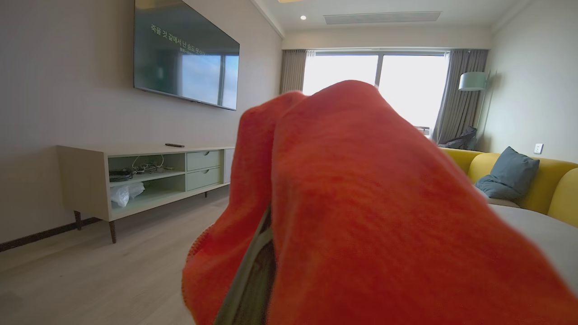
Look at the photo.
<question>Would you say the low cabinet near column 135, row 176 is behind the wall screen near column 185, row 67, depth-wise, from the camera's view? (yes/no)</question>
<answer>no</answer>
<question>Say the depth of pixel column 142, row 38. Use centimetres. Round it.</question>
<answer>~145 centimetres</answer>
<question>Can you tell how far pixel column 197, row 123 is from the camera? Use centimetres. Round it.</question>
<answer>~207 centimetres</answer>
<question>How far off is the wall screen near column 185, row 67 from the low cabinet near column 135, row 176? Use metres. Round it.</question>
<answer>~0.96 metres</answer>
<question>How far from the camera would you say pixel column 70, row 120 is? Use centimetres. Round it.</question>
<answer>~120 centimetres</answer>
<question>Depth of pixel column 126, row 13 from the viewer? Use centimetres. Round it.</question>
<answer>~139 centimetres</answer>
